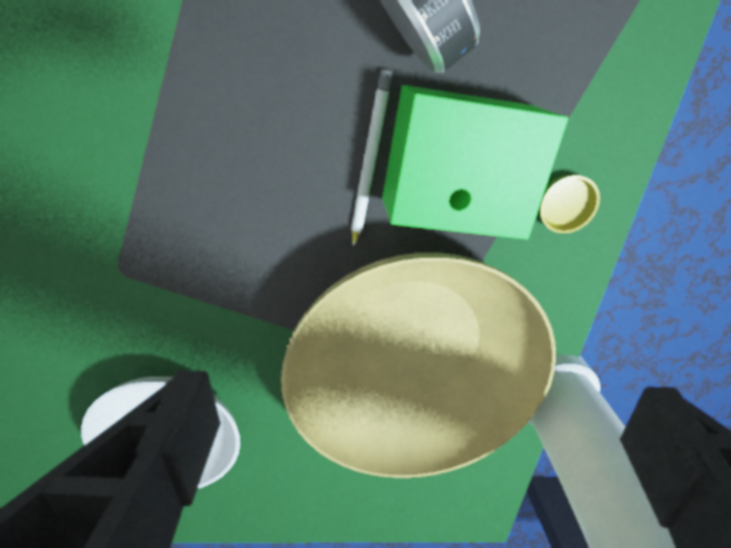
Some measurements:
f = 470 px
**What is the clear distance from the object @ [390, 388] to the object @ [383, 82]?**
approx. 2.8 centimeters

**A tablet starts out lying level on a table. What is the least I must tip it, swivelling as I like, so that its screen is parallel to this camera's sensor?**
approx. 28 deg

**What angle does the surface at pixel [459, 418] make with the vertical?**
approx. 48 deg

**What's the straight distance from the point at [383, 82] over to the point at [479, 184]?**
approx. 10.8 centimeters

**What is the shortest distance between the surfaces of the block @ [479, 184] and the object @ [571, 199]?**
approx. 2.6 centimeters

